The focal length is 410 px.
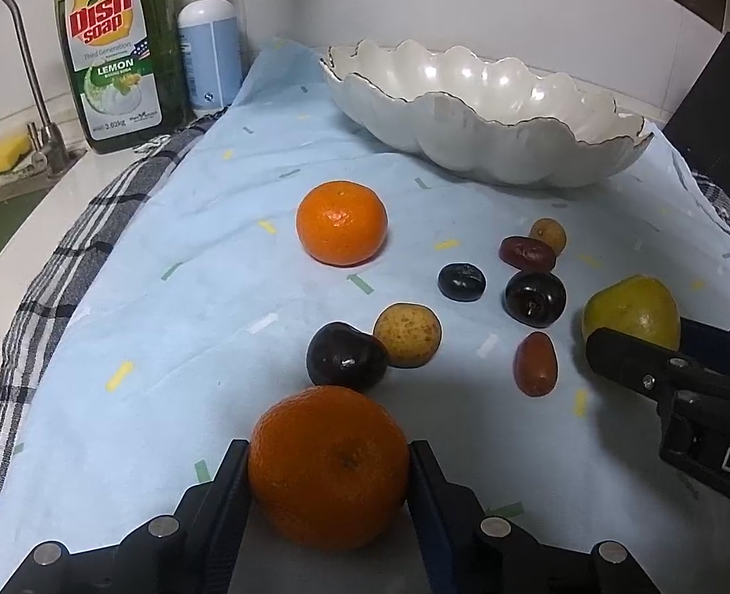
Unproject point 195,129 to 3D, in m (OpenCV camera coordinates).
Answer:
(-0.147, -0.156, 0.324)

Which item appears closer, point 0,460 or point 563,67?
point 0,460

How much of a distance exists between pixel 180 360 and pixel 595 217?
11.11 inches

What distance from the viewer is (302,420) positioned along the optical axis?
98 mm

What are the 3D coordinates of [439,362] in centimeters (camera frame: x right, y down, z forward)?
(3.0, 2.6, 16.2)

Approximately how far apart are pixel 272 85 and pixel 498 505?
0.429m

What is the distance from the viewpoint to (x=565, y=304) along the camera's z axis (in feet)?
0.571

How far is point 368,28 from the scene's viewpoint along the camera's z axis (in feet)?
1.294

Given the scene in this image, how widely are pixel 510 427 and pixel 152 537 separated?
0.125 m

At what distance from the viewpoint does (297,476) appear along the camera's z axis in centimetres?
8.9

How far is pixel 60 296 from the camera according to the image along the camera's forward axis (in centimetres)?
17.8

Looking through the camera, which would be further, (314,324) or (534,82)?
(534,82)

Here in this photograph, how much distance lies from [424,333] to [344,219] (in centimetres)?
6.8

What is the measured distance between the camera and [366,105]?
0.253 meters

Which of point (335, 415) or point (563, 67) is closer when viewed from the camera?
point (335, 415)

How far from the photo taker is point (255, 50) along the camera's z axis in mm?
397

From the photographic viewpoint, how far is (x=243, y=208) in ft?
0.774

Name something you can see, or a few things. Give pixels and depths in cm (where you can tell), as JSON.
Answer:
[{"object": "white scalloped bowl", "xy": [486, 115]}, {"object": "dark round berry", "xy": [461, 282], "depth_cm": 18.6}, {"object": "blue cloth", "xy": [175, 267], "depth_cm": 19.3}]
